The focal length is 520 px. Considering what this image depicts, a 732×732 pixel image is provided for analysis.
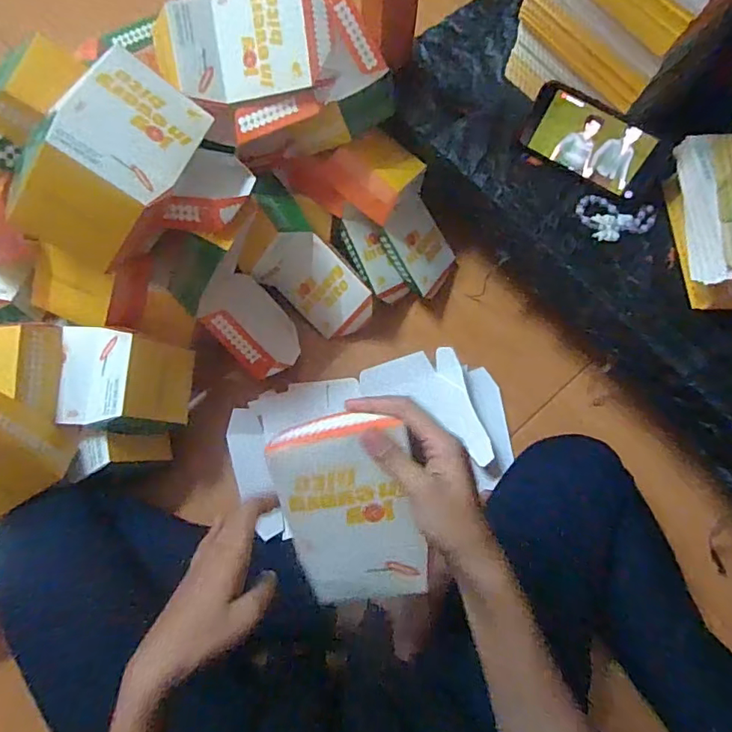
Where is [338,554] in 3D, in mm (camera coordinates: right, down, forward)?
(-22, 152, 422)

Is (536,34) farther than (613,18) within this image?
Yes

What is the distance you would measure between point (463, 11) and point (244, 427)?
2.046 ft

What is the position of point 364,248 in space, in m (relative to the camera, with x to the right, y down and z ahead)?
(-0.002, -0.153, 0.683)

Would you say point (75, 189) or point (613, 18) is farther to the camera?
point (613, 18)

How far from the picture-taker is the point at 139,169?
0.470 m

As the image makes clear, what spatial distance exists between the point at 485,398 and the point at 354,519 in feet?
1.108

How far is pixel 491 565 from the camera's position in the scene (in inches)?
14.36

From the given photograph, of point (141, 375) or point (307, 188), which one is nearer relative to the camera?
point (141, 375)

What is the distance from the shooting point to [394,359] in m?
0.713

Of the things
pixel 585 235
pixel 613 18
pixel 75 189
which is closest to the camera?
pixel 75 189

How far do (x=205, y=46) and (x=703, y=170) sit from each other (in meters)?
0.545

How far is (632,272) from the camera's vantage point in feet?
1.943

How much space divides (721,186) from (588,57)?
7.87 inches

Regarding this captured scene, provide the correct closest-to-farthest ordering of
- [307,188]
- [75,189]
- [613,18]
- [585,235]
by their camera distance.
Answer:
[75,189] → [613,18] → [585,235] → [307,188]

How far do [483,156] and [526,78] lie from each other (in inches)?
4.74

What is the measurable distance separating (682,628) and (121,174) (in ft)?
2.448

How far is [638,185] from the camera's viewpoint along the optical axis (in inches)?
24.52

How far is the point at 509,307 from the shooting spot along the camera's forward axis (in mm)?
743

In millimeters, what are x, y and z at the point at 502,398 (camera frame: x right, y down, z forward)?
(186, 44, 713)

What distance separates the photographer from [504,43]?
680 mm

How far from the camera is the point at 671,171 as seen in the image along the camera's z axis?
609mm

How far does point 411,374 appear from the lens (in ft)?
2.300
